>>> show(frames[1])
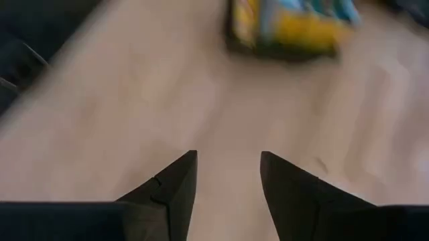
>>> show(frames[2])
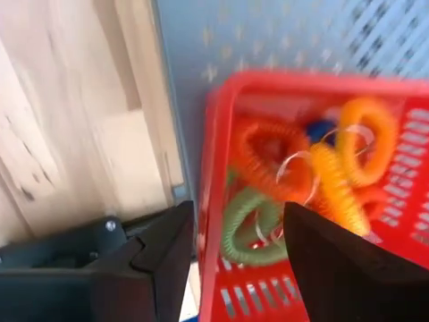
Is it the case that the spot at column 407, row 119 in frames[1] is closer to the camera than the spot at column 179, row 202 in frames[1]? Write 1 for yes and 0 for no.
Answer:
0
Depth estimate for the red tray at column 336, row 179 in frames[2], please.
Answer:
167 millimetres
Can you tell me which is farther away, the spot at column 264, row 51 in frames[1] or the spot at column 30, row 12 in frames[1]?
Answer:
The spot at column 264, row 51 in frames[1]
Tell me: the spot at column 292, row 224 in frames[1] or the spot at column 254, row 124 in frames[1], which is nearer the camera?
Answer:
The spot at column 292, row 224 in frames[1]
